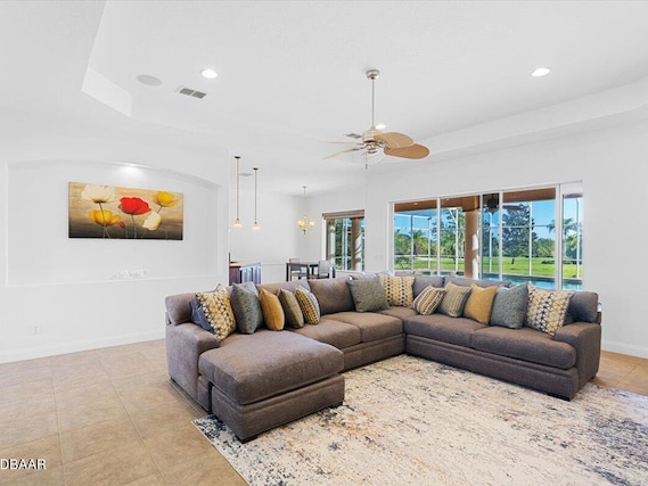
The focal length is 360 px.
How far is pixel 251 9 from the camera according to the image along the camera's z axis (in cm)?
258

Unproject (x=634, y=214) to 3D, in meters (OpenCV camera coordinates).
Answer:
(3.78, -0.35, 4.42)

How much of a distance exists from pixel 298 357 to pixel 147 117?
3.48 metres

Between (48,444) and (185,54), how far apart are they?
10.5 feet

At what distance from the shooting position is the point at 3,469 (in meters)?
2.14

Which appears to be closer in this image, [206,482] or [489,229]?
[206,482]

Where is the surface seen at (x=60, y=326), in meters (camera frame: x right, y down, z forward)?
(-3.25, 1.03, 4.36)

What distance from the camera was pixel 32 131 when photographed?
4140 mm

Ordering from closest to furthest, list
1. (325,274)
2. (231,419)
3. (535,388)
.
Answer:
(231,419) < (535,388) < (325,274)

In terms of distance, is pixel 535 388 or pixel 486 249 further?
pixel 486 249

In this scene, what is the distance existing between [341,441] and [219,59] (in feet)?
11.0

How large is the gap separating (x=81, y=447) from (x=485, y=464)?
2.63 meters

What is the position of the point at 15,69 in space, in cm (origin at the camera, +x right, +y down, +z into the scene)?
(-265, -149, 303)

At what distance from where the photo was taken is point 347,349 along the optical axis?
379cm

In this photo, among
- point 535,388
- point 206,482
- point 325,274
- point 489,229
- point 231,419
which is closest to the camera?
point 206,482

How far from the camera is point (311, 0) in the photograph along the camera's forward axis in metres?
2.49

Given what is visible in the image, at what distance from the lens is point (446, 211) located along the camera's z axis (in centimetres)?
656

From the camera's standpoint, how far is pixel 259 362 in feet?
8.50

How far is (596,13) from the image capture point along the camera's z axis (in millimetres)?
2714

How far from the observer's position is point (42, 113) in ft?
13.0

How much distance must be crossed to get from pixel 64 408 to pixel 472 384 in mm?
3635

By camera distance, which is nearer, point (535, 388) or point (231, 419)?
point (231, 419)

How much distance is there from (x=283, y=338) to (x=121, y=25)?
2.82 metres
